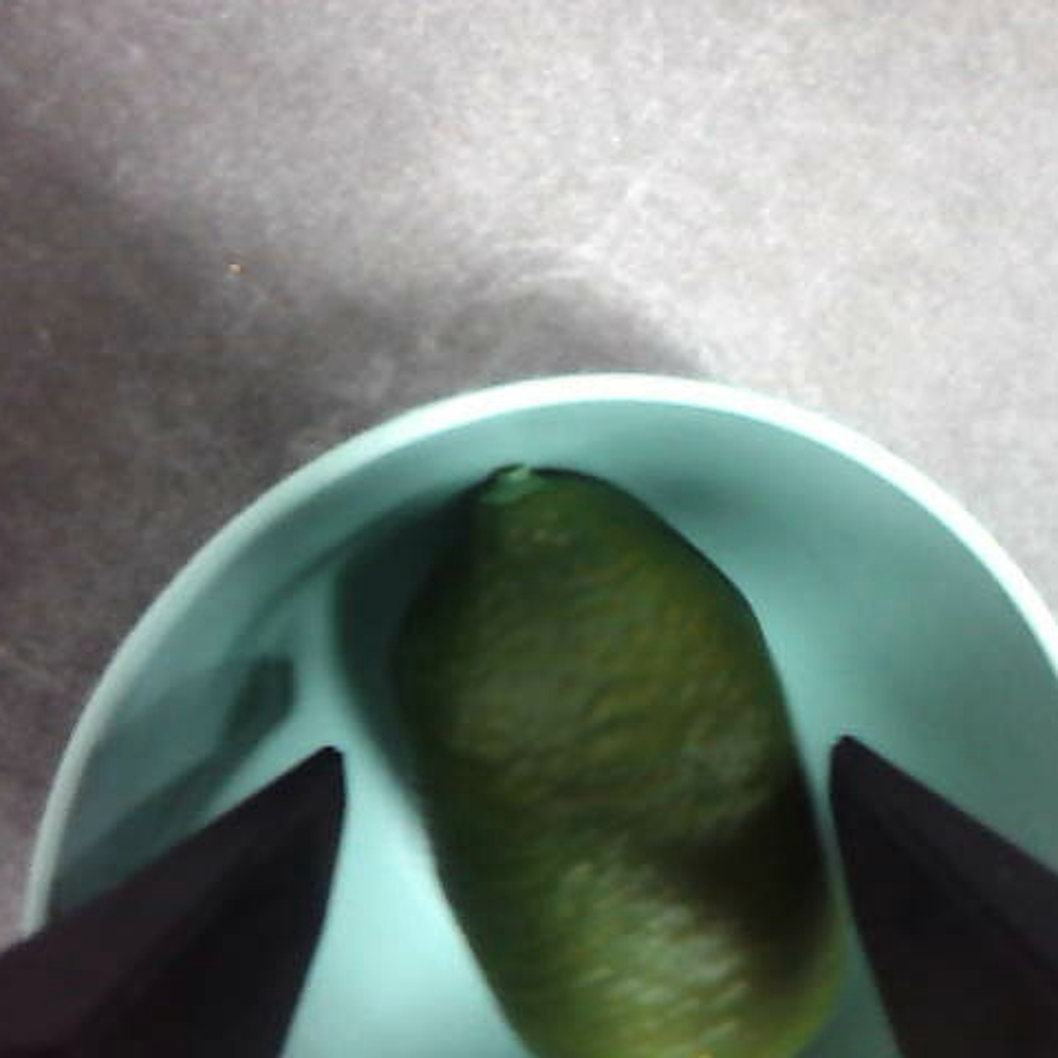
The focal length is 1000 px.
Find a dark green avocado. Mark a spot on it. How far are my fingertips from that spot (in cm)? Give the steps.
Where the fingertips would meet: at (599, 770), depth: about 12.3 cm
Dark green avocado: at (609, 748), depth: about 11.0 cm
Ahead = object depth - fingertip depth = 11.0 - 12.3 = -1.3 cm
Right of the fingertips: about 0.1 cm
Down from the fingertips: about -0.6 cm
Distance = sqrt(ahead^2 + right^2 + down^2) = sqrt((-1.3)^2 + 0.1^2 + (-0.6)^2) = 1.4 cm
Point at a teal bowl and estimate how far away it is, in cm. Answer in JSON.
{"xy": [940, 596], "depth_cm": 12.7}
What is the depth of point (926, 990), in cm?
9.5
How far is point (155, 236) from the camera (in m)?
0.15
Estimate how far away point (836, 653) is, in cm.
15.1
